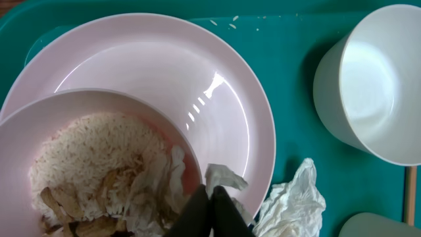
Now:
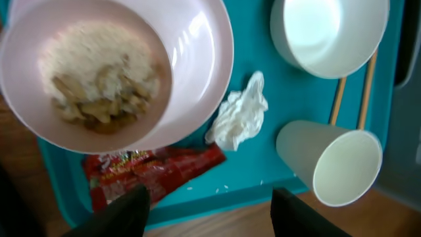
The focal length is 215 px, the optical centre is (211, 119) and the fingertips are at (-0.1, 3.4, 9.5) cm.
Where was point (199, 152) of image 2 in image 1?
out of view
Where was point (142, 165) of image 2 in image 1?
out of view
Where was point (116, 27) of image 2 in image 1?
[127, 117]
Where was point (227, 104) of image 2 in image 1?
[270, 201]
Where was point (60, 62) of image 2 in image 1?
[56, 169]
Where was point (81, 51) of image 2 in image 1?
[82, 152]
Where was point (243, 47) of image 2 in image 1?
[282, 124]
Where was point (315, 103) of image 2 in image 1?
[381, 188]
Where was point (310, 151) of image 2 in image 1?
out of view
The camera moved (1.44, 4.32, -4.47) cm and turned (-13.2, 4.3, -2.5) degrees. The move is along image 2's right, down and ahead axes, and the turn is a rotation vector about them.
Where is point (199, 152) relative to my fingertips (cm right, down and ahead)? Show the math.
In image 1: out of view, so can't triangulate
Depth ~ 21.9 cm
Right of the camera = (x - centre x) * depth / focal length = (199 - 211) * 21.9 / 215 = -1.2 cm
Down from the camera = (y - centre y) * depth / focal length = (152 - 119) * 21.9 / 215 = 3.4 cm
From the fingertips = (right, down, depth) - fingertips = (-1.2, 3.4, 21.9) - (-0.1, 3.4, 9.5) = (-1.1, 0.0, 12.4) cm
Would closing now pinch that exact spot? no
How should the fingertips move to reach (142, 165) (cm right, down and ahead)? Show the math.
In image 1: out of view, so can't triangulate
Depth ~ 21.9 cm
Right of the camera = (x - centre x) * depth / focal length = (142 - 211) * 21.9 / 215 = -7.0 cm
Down from the camera = (y - centre y) * depth / focal length = (165 - 119) * 21.9 / 215 = 4.7 cm
From the fingertips = (right, down, depth) - fingertips = (-7.0, 4.7, 21.9) - (-0.1, 3.4, 9.5) = (-6.9, 1.3, 12.4) cm
Would closing now pinch that exact spot? no
